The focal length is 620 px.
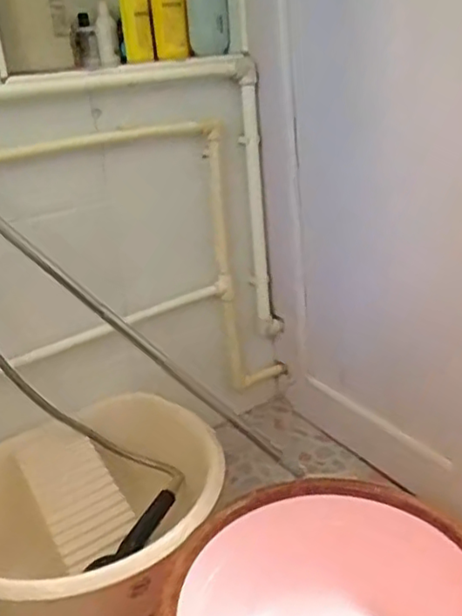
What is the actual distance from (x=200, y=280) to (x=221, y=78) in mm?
368

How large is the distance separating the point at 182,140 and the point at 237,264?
11.14 inches

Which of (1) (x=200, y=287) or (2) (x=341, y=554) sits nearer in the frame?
(2) (x=341, y=554)

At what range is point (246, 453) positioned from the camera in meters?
1.219

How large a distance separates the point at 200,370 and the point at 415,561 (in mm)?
552

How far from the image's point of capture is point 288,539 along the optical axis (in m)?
0.882

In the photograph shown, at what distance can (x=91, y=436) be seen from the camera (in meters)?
1.099

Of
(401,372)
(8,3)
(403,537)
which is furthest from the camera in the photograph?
(401,372)

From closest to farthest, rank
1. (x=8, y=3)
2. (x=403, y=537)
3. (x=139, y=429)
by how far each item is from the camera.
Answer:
(x=403, y=537), (x=8, y=3), (x=139, y=429)

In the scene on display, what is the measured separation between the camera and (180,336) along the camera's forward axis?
121.6cm

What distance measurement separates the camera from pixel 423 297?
125.9 cm

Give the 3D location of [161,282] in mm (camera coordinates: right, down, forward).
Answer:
(-129, -47, 1159)

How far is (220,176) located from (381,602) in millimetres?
730

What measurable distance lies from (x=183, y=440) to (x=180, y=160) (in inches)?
19.09

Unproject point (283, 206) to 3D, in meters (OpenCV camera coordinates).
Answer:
(0.101, -0.194, 1.183)

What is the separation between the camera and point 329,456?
119.9cm

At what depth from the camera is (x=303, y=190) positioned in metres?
1.181

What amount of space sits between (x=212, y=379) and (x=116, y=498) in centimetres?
32.3

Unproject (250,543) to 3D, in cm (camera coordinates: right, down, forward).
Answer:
(2.7, 32.5, 87.8)

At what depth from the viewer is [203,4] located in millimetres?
1091

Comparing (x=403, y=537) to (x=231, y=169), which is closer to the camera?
(x=403, y=537)

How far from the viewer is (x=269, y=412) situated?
1.363 meters

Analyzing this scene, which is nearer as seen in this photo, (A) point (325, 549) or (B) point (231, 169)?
(A) point (325, 549)
